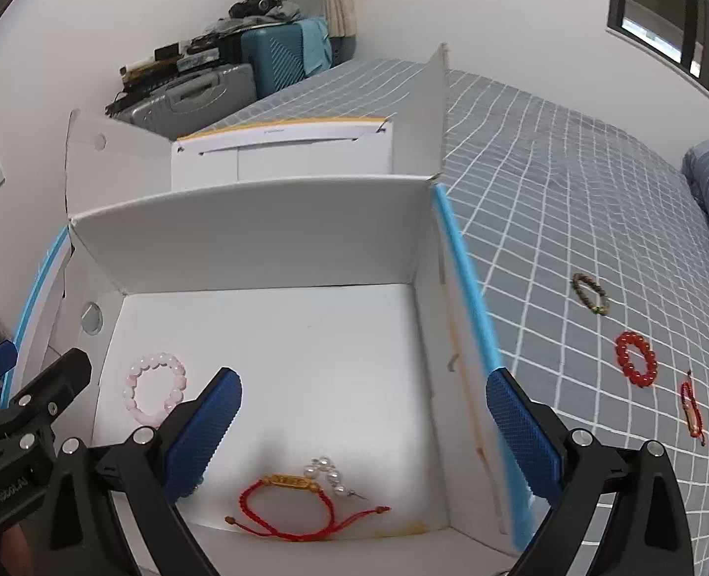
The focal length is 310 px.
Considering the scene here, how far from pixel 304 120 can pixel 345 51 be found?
1.004m

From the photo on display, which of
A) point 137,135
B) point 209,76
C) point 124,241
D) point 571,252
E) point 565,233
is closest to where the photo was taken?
point 124,241

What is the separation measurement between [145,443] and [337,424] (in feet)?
0.559

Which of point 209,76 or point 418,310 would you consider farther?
point 209,76

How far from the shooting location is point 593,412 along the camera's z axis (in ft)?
0.653

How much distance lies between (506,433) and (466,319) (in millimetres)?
70

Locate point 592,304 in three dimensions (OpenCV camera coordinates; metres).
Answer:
(0.281, 0.020, 0.281)

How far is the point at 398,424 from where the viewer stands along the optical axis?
0.694ft

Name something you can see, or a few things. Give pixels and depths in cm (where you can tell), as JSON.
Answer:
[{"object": "pearl earring", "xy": [327, 472], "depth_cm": 18.9}, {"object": "bed", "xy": [581, 188], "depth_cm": 48.6}, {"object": "red bead bracelet", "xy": [636, 367]}, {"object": "red cord bracelet", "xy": [288, 507]}, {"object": "white box", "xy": [259, 227], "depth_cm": 22.2}]

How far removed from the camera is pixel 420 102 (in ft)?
0.790

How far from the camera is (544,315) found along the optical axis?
27.5 cm

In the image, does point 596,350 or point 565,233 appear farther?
point 565,233

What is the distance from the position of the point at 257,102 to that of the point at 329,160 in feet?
1.877

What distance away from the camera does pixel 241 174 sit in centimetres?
39.8

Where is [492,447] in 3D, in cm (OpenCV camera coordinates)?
(6.2, 7.2, 11.4)

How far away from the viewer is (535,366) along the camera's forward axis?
23.6 cm

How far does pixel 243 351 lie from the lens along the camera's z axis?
9.67 inches

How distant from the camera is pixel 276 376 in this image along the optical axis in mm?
234
